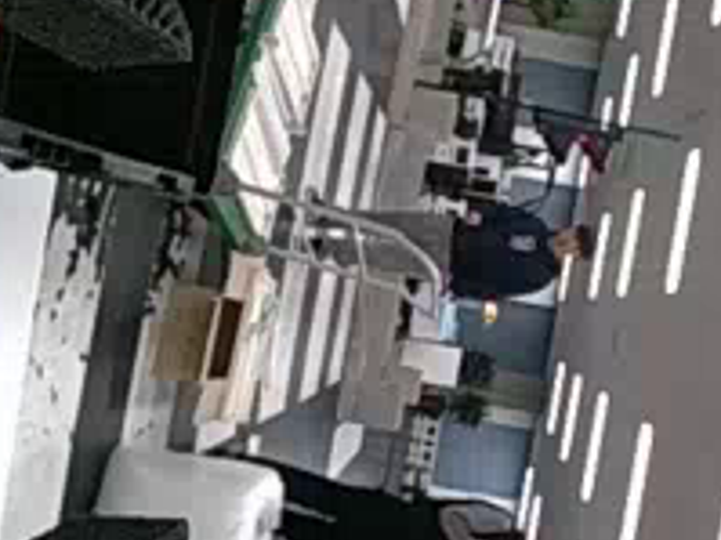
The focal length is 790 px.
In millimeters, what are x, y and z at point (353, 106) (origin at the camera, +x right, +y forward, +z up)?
(-28, 5372, 1094)

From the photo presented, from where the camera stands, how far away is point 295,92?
10.574 feet

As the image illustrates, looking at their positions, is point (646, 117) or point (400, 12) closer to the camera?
point (400, 12)

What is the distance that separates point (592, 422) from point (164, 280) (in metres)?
7.39

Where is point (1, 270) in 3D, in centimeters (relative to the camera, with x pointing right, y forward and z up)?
(-25.0, 60.1, 0.0)

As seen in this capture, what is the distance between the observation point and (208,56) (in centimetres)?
54.2

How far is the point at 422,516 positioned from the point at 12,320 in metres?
3.13

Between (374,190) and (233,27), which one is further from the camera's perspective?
(374,190)

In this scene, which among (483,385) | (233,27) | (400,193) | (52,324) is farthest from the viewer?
(483,385)

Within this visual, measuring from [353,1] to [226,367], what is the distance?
8.934 ft

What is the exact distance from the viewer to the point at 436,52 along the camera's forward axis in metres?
7.29

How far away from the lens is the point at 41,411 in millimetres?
2201

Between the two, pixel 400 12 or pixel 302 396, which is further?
pixel 400 12

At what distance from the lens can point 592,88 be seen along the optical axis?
1177.0cm

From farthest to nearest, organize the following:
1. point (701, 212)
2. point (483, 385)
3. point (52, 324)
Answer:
1. point (483, 385)
2. point (701, 212)
3. point (52, 324)

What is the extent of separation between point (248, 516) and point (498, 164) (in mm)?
8671

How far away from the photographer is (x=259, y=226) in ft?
9.95

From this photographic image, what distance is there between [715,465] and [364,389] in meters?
3.10

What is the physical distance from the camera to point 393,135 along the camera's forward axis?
696.1cm

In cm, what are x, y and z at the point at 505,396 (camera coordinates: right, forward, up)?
(252.2, 1335.0, -219.4)

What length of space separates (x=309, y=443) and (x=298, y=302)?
5.158ft

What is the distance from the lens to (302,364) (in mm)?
5276

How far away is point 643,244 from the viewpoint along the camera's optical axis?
805.5cm
